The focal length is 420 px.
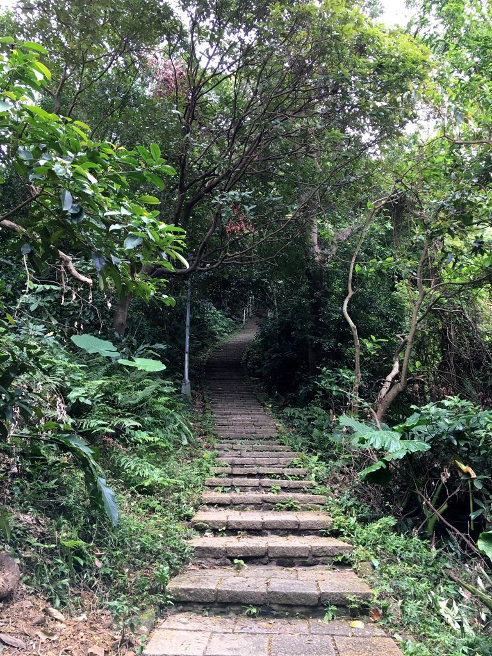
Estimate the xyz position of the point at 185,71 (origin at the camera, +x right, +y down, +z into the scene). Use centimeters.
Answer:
(-99, -418, 691)

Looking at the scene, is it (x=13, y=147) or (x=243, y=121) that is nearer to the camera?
(x=13, y=147)

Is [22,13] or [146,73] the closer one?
[22,13]

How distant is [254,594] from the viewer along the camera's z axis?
296 cm

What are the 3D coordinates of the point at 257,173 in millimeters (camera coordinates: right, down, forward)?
(199, -2586, 7117)

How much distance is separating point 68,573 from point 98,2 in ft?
18.6

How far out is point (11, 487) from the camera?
3.12m

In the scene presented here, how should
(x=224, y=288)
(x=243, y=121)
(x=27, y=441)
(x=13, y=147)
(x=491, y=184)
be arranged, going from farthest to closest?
(x=224, y=288)
(x=243, y=121)
(x=491, y=184)
(x=27, y=441)
(x=13, y=147)

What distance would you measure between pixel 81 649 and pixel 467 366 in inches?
226

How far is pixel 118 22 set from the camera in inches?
221

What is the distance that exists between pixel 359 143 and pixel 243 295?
8636 mm

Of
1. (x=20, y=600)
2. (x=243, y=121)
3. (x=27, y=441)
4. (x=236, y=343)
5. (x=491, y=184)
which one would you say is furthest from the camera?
(x=236, y=343)

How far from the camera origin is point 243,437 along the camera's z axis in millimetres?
6945

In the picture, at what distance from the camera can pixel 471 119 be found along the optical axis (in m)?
5.38

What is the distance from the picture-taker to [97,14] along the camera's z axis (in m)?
4.97

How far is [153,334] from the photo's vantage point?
879cm

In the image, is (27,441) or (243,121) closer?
(27,441)

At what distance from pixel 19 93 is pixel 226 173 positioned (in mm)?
4640

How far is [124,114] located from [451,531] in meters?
6.72

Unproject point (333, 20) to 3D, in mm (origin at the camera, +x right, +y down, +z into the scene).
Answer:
(1077, -3791, 5223)

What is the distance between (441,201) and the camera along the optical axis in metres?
5.15

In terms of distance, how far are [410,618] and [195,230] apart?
742 cm

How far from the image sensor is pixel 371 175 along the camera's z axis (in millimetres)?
6555
